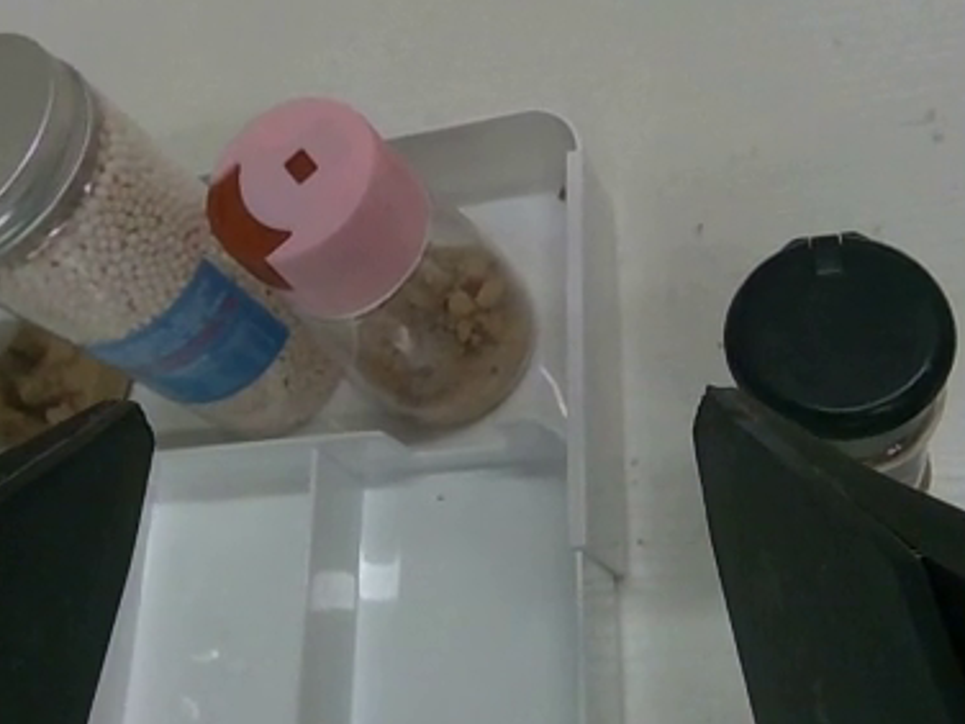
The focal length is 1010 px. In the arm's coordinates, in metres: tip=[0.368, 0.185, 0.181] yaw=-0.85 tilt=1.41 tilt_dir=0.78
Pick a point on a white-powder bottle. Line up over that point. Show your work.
White-powder bottle: pixel (1, 173)
Going straight down, the gripper lands at: (652, 621)
Offset right in the picture: about -0.101 m
Offset up in the picture: about 0.075 m
Picture right, in the arm's axes = (cos(yaw), sin(yaw)) = (cos(-0.85), sin(-0.85)) = (0.660, -0.751)
Picture up, in the arm's axes = (-sin(yaw), cos(yaw)) = (0.751, 0.660)
Move = offset right * picture right + offset up * picture up = -0.101 * (0.660, -0.751) + 0.075 * (0.751, 0.660) = (-0.010, 0.125) m
New position = tip + move = (0.368, 0.185) + (-0.010, 0.125) = (0.358, 0.310) m
Distance to move = sqrt((-0.010)^2 + 0.125^2) = 0.125 m
Lined up before moving (within 0.02 m)? 0.125 >= 0.02, so no
